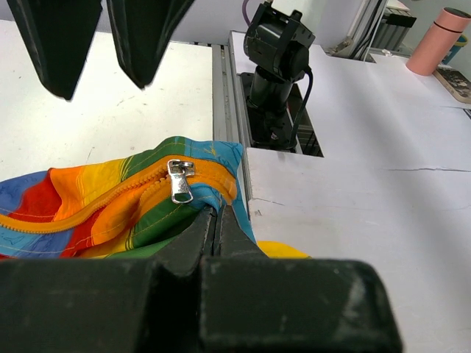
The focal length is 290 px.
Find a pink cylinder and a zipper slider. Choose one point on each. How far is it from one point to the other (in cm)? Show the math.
Pink cylinder: at (452, 21), depth ≈ 62.0 cm
Zipper slider: at (180, 169), depth ≈ 14.1 cm
Offset in the image plane ≈ 60.7 cm
Depth offset = 62.0 − 14.1 = 47.9 cm
Total distance = √(offset in the image plane² + depth offset²) = √(60.7² + 47.9²) = 77.3 cm
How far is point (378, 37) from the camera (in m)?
0.933
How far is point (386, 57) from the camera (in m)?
0.743
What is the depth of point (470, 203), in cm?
42.9
